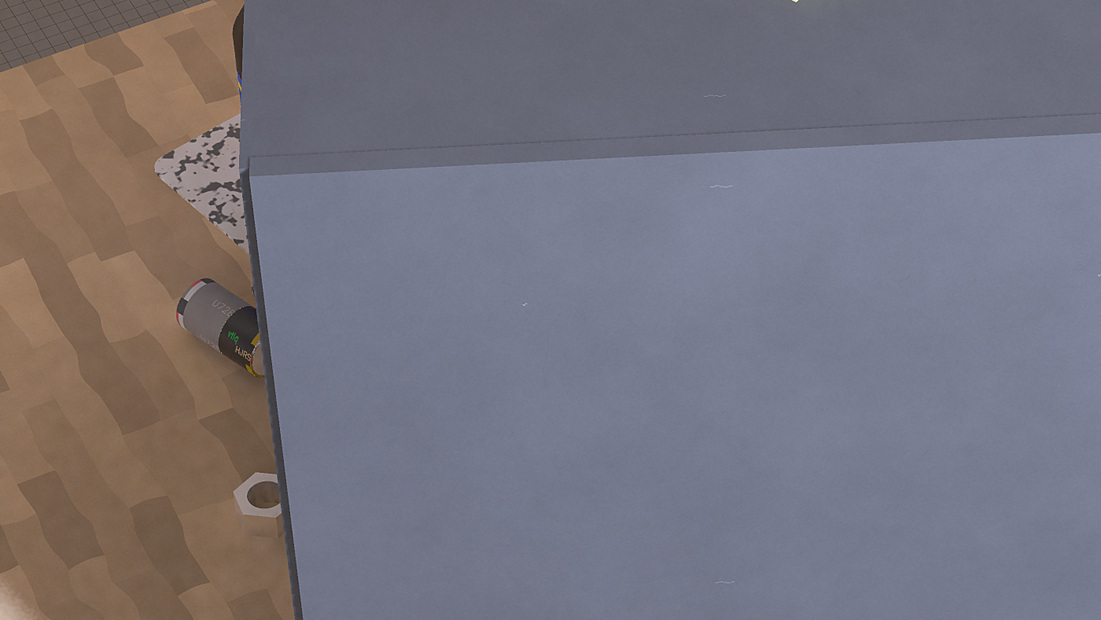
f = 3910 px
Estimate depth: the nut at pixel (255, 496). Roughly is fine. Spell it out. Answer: six feet
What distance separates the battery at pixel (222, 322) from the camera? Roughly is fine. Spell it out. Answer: six feet
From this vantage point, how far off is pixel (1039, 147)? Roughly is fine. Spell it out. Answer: four feet
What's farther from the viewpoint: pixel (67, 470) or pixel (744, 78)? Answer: pixel (67, 470)
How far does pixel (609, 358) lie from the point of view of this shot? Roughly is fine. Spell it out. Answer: four feet
